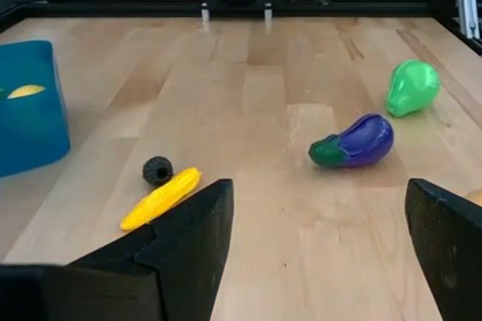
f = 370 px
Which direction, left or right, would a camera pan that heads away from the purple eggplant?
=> left
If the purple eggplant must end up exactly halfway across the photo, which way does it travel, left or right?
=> left
